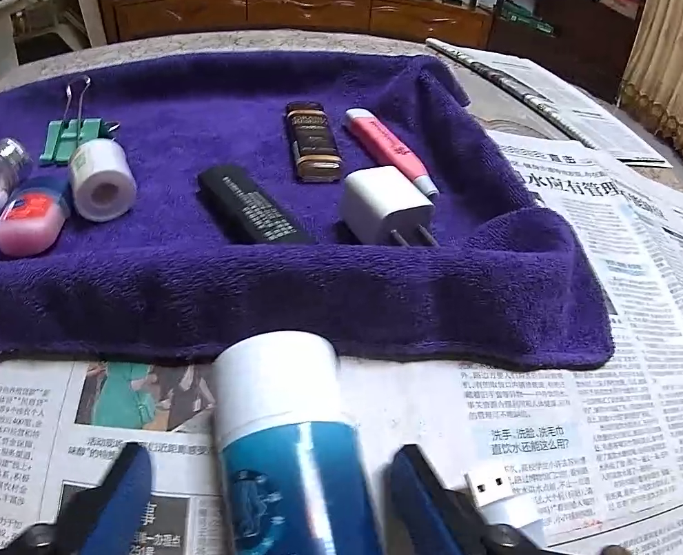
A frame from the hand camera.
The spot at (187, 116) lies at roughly 0.248 m from the camera.
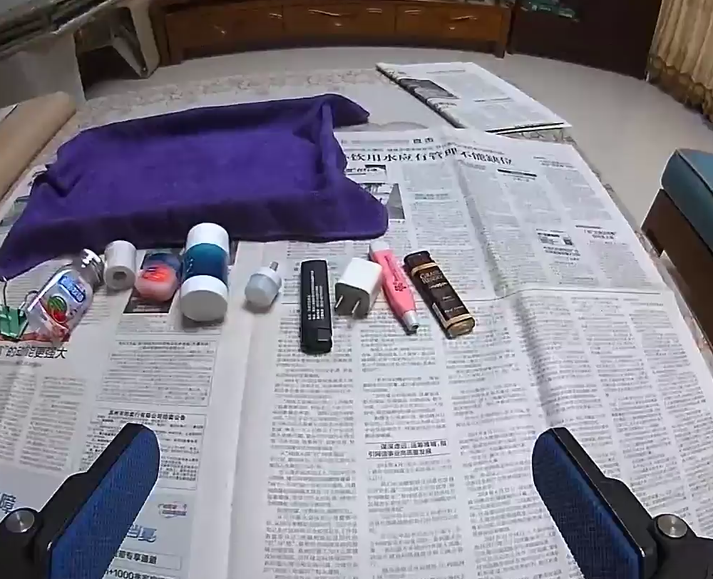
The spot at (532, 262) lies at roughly 0.355 m from the camera.
